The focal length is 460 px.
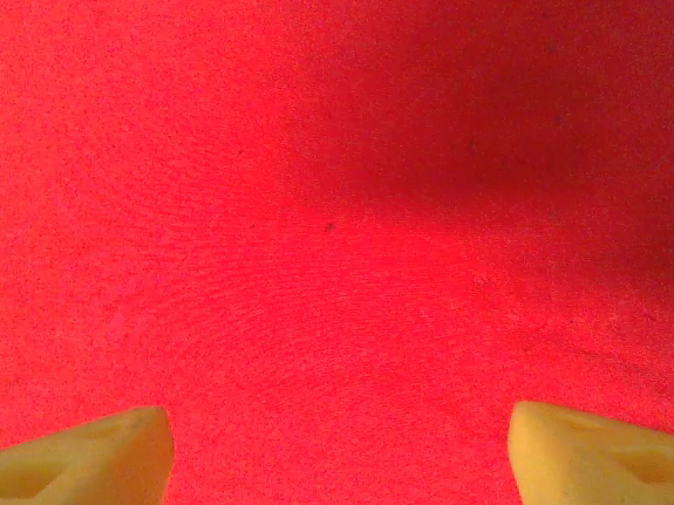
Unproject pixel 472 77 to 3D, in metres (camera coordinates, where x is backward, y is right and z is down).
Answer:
(-0.138, 0.041, -0.053)

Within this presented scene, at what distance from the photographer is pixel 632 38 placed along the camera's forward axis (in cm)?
12.1

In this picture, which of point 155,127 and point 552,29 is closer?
point 552,29

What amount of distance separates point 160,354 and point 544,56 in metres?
0.18

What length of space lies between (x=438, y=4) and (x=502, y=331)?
0.10 metres

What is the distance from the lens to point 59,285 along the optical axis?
0.22 metres

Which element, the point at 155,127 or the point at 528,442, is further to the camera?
the point at 155,127

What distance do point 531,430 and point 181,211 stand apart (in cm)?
14.9

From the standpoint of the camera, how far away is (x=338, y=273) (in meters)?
0.16

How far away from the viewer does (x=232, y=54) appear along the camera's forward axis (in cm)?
17.0

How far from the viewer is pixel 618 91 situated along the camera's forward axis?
124 mm

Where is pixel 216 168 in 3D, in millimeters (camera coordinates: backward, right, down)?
(-177, -47, -33)

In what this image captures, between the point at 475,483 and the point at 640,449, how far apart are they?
8.8 cm

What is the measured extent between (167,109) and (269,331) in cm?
9.8

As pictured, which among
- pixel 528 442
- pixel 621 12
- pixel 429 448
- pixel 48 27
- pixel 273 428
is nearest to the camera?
pixel 528 442

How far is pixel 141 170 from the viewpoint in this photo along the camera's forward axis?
192mm

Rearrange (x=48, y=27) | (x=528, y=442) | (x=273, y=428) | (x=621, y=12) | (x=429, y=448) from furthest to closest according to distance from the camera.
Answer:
(x=48, y=27), (x=273, y=428), (x=429, y=448), (x=621, y=12), (x=528, y=442)

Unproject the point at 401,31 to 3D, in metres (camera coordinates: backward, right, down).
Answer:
(-0.145, 0.020, -0.071)

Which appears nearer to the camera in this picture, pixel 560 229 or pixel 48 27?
pixel 560 229

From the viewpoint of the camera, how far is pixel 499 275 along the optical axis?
0.14 meters

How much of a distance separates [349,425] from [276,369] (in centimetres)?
3.4

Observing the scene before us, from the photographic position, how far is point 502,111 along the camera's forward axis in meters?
0.14

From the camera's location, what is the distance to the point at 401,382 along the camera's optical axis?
6.08 inches
